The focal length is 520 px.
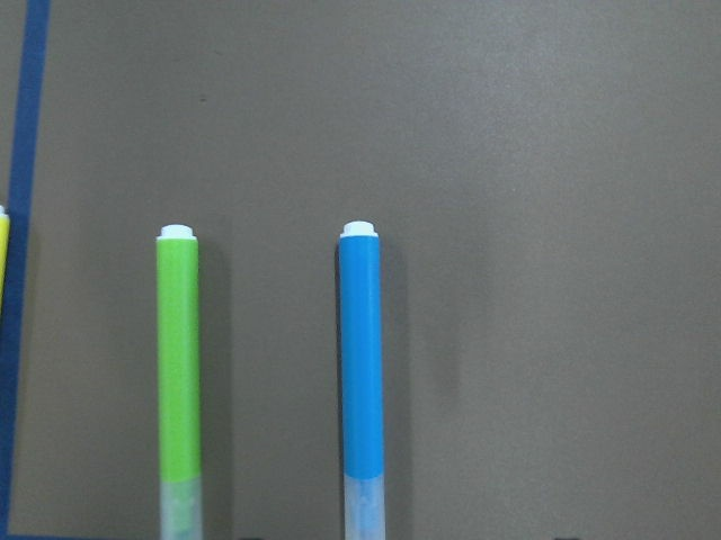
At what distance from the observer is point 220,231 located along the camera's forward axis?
21.3cm

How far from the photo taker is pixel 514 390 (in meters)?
0.209

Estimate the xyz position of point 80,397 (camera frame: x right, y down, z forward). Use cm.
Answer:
(-11.3, 5.2, 21.0)

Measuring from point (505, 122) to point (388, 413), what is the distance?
12.9 centimetres

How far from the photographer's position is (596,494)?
0.680ft

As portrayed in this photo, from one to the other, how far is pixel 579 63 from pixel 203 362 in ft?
0.650

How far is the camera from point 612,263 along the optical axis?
0.695ft

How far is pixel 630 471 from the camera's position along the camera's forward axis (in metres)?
0.208

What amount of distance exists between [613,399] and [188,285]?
0.572 ft

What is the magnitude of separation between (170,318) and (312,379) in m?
0.060

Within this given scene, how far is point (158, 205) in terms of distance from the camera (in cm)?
21.4

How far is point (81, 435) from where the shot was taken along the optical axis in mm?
209

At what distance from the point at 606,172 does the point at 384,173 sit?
0.091m

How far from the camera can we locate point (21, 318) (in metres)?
0.212

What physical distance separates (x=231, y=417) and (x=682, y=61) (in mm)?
237

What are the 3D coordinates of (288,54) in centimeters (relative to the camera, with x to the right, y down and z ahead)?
(-3.0, -8.9, 21.7)

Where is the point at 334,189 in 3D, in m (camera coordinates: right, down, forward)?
(-0.011, -0.032, 0.214)

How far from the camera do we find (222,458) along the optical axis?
208mm
